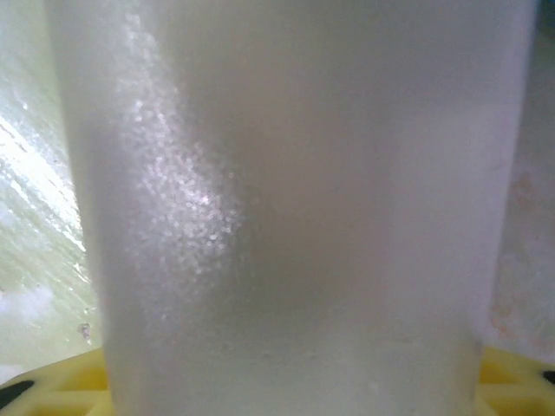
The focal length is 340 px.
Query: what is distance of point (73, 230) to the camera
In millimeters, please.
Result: approx. 85mm
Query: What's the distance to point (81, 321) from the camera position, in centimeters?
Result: approx. 9.1cm
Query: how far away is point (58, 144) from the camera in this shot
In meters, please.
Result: approx. 0.080m
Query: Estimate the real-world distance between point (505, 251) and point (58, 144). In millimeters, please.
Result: approx. 138mm
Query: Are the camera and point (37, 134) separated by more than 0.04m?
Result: yes
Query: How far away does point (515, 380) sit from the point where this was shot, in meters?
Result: approx. 0.061m
